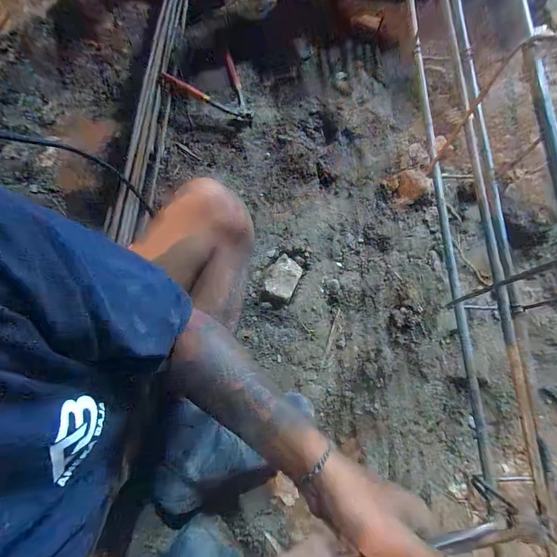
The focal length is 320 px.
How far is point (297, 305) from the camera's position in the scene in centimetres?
59.4

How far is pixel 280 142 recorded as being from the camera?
684 mm

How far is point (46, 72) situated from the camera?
782mm

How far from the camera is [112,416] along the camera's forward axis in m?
0.375

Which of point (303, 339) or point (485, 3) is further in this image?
point (485, 3)

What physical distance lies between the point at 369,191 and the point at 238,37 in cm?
54.1

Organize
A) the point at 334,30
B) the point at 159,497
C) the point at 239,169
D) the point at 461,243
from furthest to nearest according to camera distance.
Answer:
the point at 334,30
the point at 239,169
the point at 461,243
the point at 159,497

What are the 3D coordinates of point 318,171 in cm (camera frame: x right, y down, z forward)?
(8.4, -22.2, 66.9)

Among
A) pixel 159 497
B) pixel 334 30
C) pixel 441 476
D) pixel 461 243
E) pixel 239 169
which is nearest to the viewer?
pixel 159 497

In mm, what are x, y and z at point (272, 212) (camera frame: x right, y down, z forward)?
(-12, -132, 644)

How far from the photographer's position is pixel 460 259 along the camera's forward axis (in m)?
0.599

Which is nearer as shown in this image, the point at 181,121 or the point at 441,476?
the point at 441,476

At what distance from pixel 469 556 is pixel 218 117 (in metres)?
0.914

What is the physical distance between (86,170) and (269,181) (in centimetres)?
40.4

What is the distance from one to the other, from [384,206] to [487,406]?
0.398 metres

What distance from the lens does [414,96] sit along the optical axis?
0.697 metres

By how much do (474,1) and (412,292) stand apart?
2.019ft

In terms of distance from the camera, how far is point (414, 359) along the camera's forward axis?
0.560 m

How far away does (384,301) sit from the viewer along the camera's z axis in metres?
0.596

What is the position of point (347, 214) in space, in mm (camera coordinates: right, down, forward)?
(140, -129, 646)

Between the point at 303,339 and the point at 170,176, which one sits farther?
the point at 170,176

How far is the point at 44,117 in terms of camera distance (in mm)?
735

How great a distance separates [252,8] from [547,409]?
1.084 m
